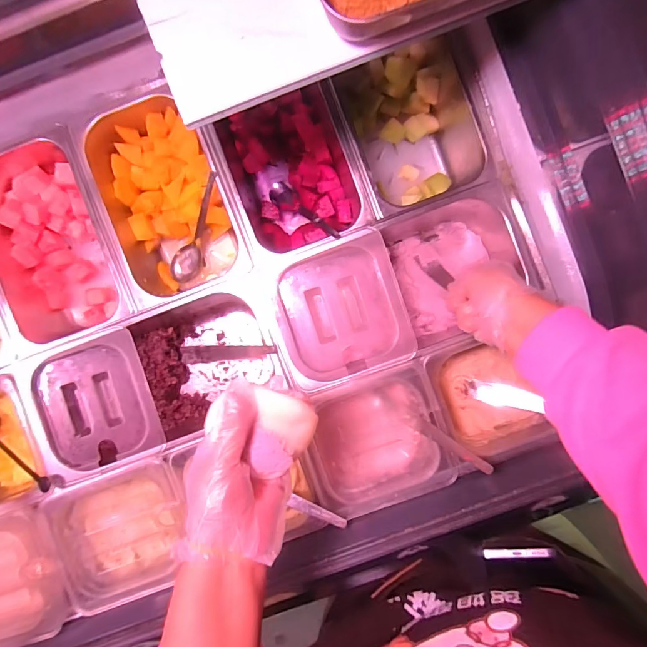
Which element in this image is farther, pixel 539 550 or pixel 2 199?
pixel 2 199

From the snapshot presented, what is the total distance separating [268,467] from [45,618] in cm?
39.3

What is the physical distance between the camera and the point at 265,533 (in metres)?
0.317

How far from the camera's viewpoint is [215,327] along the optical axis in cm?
60.6

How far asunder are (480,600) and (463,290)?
295mm

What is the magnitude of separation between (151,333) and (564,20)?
0.584 meters

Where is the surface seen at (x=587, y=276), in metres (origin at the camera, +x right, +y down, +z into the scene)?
(0.294, -0.052, 0.452)

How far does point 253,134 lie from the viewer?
0.578 metres

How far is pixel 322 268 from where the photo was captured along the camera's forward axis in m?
0.509

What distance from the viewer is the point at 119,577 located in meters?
0.523

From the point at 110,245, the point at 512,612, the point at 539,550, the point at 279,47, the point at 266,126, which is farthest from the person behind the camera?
the point at 266,126

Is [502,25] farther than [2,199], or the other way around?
[2,199]

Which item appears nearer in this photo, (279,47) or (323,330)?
(279,47)

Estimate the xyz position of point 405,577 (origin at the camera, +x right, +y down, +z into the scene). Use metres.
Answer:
(0.086, 0.266, 0.417)

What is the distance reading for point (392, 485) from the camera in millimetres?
508

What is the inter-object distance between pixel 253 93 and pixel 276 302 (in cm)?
23.1

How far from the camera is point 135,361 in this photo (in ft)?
1.657

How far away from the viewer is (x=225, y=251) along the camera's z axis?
60.3 centimetres

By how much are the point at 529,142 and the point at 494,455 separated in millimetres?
369

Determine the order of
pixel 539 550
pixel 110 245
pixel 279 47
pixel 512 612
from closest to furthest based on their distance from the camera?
pixel 512 612
pixel 279 47
pixel 539 550
pixel 110 245

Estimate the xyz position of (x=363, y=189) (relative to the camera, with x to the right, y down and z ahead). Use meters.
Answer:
(0.049, -0.166, 0.501)

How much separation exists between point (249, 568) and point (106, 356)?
13.27 inches

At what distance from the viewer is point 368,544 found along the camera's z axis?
49.6cm
